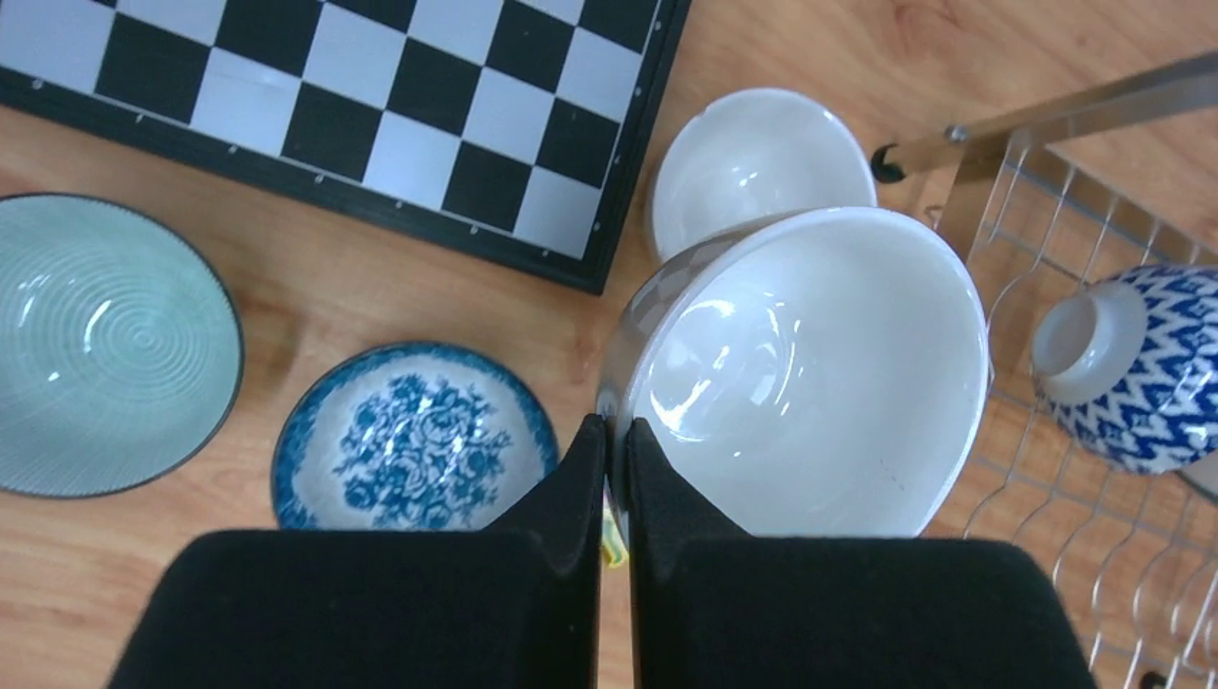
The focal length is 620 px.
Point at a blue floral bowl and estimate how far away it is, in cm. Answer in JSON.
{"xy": [417, 448], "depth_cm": 30.7}
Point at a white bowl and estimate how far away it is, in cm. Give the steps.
Position in the image: (763, 158)
Edge pixels: (654, 188), (853, 136)
Size in the image = sqrt((853 - 654)^2 + (188 - 136)^2) = 206 px
True size ≈ 9.9 cm
Depth = focal length * true size / size in the image = 620 * 9.9 / 206 = 29.8 cm
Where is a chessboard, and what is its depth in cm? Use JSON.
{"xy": [445, 118], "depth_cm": 28.6}
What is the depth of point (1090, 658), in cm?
45.8
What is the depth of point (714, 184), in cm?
32.3
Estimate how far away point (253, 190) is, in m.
0.28
